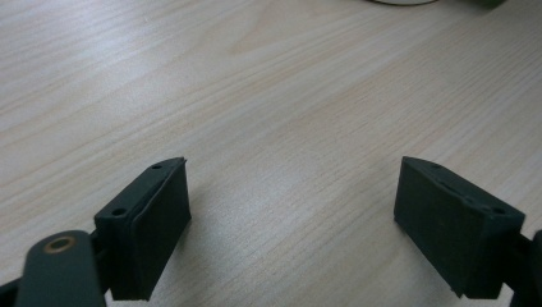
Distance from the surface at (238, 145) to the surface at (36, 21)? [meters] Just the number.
0.144
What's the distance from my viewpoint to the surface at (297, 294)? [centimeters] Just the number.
9.3
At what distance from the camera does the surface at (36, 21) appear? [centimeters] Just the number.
15.7
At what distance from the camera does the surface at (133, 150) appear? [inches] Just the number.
4.7
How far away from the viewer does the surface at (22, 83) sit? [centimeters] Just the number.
13.5
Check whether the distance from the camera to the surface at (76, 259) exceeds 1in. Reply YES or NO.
YES.
